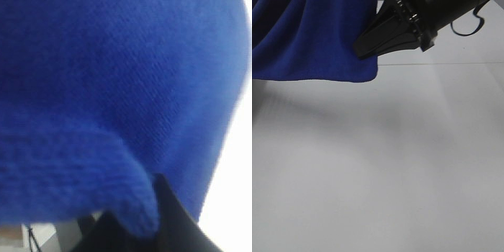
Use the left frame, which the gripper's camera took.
* **farther target (point (226,164), point (138,215)):** Point (226,164).
* **depth reading for point (157,185):** 0.110 meters.
* **3D dist point (226,164) to point (138,215):** 0.395 meters.
* **camera depth of point (132,250):** 0.080 meters.
* **point (132,250) / point (157,185) distance:** 0.031 meters.
* **depth at point (149,242):** 0.091 meters.
* **distance point (149,242) to point (158,181):** 0.025 meters.
* **depth at point (104,193):** 0.094 meters.
